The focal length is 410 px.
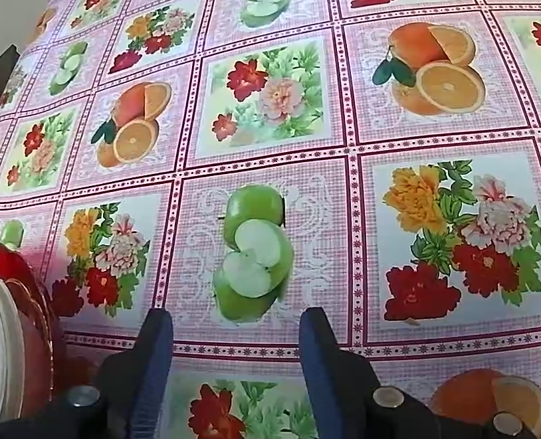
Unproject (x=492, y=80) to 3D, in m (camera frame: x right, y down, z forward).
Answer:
(0.151, -0.092, 0.235)

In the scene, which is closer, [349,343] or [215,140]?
[349,343]

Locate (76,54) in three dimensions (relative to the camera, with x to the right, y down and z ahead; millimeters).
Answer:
(-228, -198, 421)

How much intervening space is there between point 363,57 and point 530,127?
12.7 centimetres

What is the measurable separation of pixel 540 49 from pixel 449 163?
12.9 cm

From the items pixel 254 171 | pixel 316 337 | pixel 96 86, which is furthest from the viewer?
pixel 96 86

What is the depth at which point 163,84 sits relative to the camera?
0.34m

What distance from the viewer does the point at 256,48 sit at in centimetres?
31.4

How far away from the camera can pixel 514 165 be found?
0.688ft

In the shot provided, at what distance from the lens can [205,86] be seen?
0.32 m

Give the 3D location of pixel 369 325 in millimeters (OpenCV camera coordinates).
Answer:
(52, 55, 203)

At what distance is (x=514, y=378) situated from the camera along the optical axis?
0.17 meters

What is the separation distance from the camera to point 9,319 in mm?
205

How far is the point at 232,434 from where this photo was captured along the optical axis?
199mm

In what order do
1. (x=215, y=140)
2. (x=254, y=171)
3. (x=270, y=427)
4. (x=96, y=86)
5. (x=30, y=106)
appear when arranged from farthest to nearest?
(x=30, y=106) > (x=96, y=86) > (x=215, y=140) > (x=254, y=171) > (x=270, y=427)

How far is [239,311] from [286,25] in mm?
232

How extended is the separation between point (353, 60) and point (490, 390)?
0.758ft

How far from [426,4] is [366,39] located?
6.5 cm

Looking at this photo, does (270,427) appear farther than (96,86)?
No

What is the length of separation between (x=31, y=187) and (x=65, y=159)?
0.05m

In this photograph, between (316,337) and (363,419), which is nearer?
(363,419)

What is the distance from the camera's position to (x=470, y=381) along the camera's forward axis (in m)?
0.17

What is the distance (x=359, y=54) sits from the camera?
0.28 m
